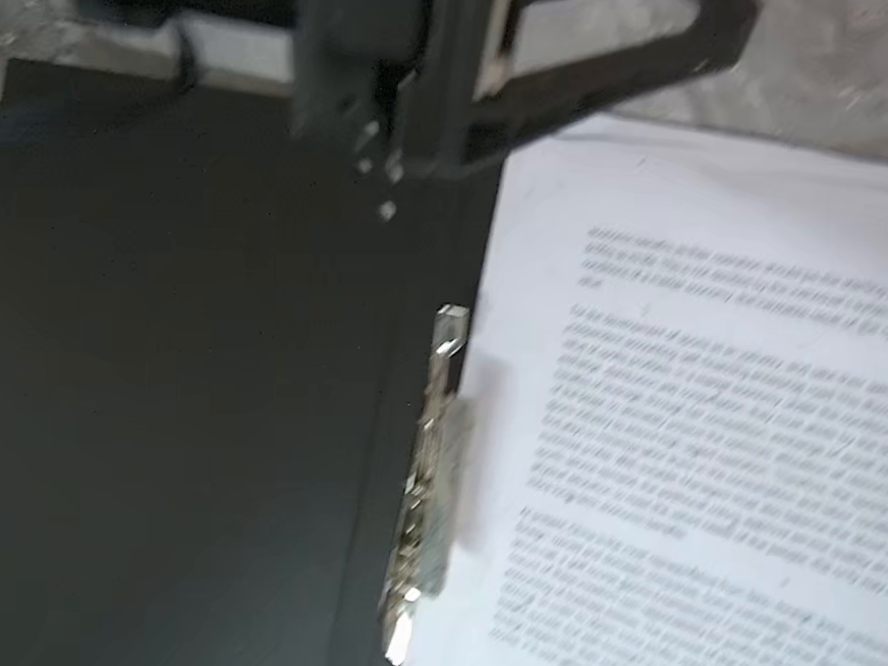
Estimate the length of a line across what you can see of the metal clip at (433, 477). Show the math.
Actual span: about 13.5 cm
Opposite edges: (398, 665), (466, 308)
Span in pixels = sqrt((466 - 398)^2 + (665 - 308)^2) = 363 px
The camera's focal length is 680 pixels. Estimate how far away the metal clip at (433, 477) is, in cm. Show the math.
Depth = focal length * actual span / span in pixels = 680 * 13.5 / 363 = 25.3 cm
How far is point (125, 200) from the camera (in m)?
0.34
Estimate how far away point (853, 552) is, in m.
0.21
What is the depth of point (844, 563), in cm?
21.5
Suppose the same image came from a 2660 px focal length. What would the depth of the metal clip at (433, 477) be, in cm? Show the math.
Depth = focal length * actual span / span in pixels = 2660 * 13.5 / 363 = 98.9 cm
